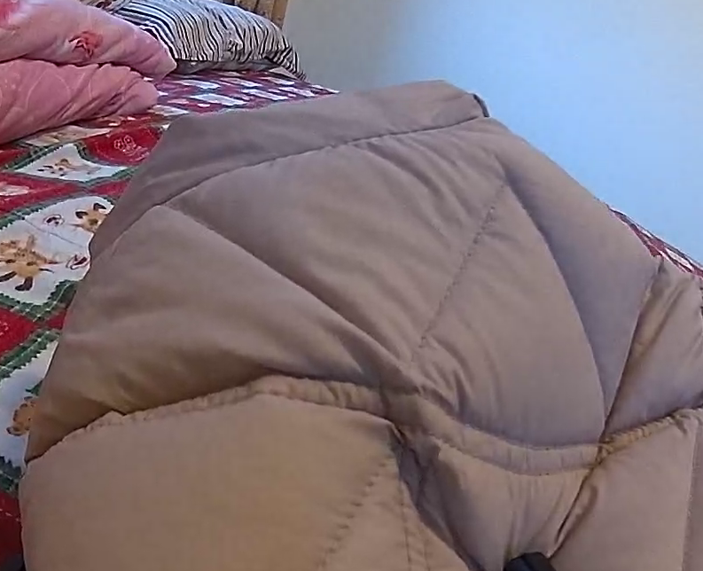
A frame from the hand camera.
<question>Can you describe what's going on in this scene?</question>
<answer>A puffy beige quilted garment is spread out on a bed with a colourful red, green and white patterned cover. Behind it are some pink bedding and a black-and-white striped pillow, with a pale, bluish wall to the right.</answer>
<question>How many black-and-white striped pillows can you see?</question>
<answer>There is one black-and-white striped pillow.</answer>
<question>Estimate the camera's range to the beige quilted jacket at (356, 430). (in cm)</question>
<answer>9.9 cm</answer>
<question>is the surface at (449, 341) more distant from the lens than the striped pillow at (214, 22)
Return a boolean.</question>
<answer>False</answer>
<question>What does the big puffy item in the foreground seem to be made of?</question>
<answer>Padded, stitched fabric</answer>
